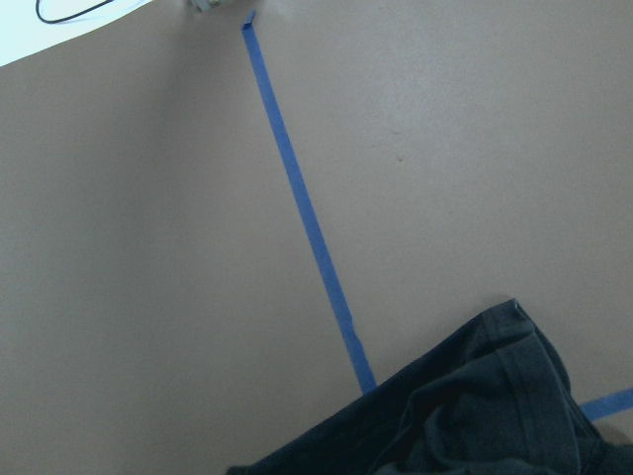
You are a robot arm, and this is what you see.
Operator: What's the range from the camera to pixel (x=484, y=165)?
Robot: Roughly 31.1 centimeters from the viewpoint.
Operator: What's the range from the camera to pixel (x=302, y=152)?
Robot: Roughly 33.5 centimeters from the viewpoint.
Operator: What's the range from the camera to pixel (x=121, y=457)?
Robot: Roughly 29.0 centimeters from the viewpoint.
Operator: What's the range from the camera to pixel (x=80, y=285)?
Robot: Roughly 33.0 centimeters from the viewpoint.
Operator: What's the range from the camera to pixel (x=371, y=184)?
Robot: Roughly 31.9 centimeters from the viewpoint.
Operator: What's the range from the camera to pixel (x=300, y=106)?
Robot: Roughly 34.6 centimeters from the viewpoint.
Operator: Given 21 centimeters, is pixel (x=230, y=399) nearer the camera than that?
Robot: No.
Operator: Straight-line distance, pixel (x=230, y=399) to pixel (x=302, y=152)?
Robot: They're about 17.6 centimeters apart.
